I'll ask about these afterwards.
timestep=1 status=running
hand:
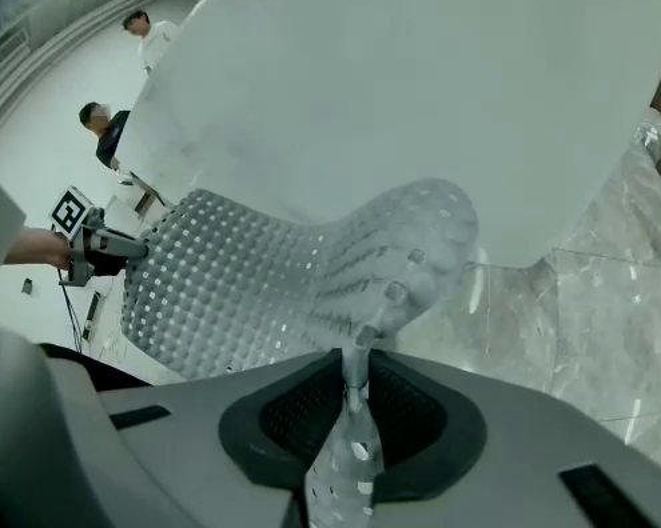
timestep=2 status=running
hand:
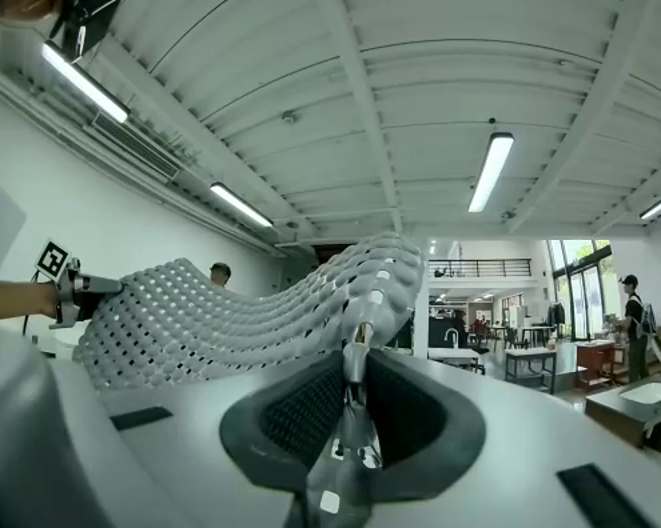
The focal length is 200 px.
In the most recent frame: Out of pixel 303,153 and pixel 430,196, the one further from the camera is pixel 430,196.
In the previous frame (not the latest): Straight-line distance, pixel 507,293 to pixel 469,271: 10 centimeters.
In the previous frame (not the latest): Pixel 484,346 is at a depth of 34 centimeters.
